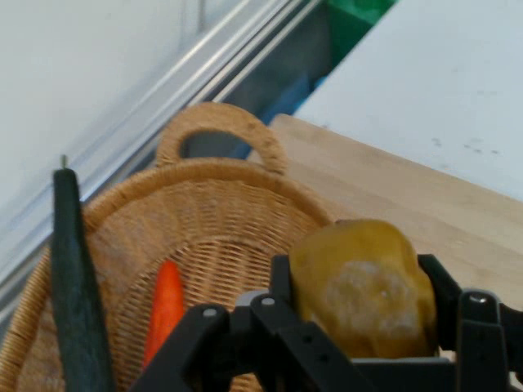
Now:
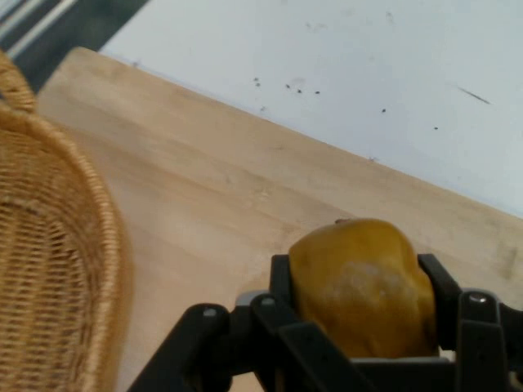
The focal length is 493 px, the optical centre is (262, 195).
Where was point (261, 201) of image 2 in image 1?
[456, 249]
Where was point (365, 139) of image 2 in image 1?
out of view
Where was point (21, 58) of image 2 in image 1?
hidden
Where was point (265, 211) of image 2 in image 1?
[460, 259]
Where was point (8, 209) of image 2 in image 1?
[238, 247]
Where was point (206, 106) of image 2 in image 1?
[396, 164]
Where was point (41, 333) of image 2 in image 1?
hidden
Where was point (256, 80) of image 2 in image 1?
[435, 140]
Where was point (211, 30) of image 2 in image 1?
[390, 96]
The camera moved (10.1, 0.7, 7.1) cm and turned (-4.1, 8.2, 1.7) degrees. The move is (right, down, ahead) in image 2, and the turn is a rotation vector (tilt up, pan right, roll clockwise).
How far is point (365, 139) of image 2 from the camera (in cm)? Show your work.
Same point in image 1: out of view, so can't triangulate
Estimated depth ~ 39.4 cm
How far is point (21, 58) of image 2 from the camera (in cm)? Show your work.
Same point in image 1: hidden, so can't triangulate
Estimated depth ~ 47.0 cm
